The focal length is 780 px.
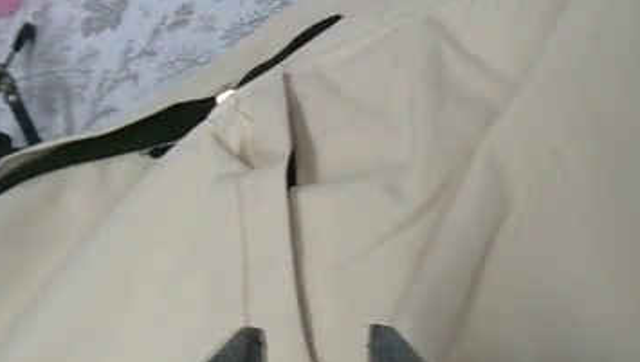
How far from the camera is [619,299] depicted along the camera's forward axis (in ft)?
0.66

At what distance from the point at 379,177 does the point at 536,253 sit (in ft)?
0.17

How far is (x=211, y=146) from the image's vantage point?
27.5 cm

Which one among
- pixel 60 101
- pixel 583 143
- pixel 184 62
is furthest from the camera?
pixel 60 101

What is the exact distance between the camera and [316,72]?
269 mm

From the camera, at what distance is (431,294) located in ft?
0.72

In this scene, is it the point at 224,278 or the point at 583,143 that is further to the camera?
the point at 224,278

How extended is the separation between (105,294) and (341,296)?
102 millimetres

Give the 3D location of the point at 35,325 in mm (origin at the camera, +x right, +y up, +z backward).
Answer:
(-108, -55, -292)

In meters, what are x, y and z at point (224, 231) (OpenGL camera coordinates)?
(-0.032, -0.017, -0.257)

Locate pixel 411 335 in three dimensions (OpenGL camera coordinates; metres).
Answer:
(0.026, -0.044, -0.217)

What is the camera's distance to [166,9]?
47.8 cm

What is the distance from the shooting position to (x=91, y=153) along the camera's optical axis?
1.062ft

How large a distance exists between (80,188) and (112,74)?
193 millimetres

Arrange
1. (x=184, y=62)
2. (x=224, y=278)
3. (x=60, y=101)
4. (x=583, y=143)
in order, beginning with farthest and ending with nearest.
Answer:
(x=60, y=101) → (x=184, y=62) → (x=224, y=278) → (x=583, y=143)

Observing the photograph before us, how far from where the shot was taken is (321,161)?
0.25m

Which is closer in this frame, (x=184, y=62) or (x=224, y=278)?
(x=224, y=278)

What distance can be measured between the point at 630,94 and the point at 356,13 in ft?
0.35

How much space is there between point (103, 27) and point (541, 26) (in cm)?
35.4

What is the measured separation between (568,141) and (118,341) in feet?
0.56

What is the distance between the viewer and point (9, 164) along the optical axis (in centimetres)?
32.9

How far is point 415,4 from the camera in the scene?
265 millimetres
